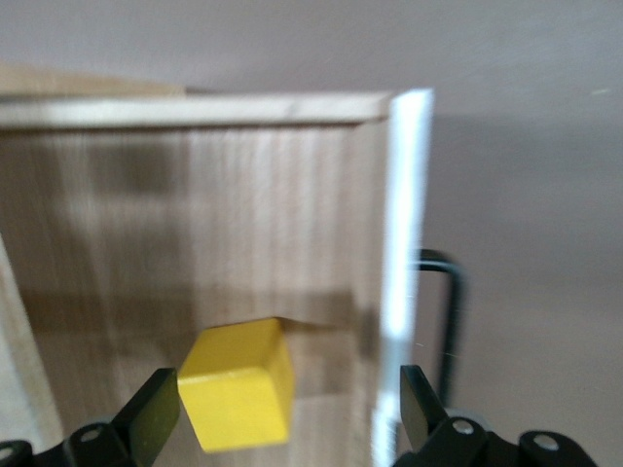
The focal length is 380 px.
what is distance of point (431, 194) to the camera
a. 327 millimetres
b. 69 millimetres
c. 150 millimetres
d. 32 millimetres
a
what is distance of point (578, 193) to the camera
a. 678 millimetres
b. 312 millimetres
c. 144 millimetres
b
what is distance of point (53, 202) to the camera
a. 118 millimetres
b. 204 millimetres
b
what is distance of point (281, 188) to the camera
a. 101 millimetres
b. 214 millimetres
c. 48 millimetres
b
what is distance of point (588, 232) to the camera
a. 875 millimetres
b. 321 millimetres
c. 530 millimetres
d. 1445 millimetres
b
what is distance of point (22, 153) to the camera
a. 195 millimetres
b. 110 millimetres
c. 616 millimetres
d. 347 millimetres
a
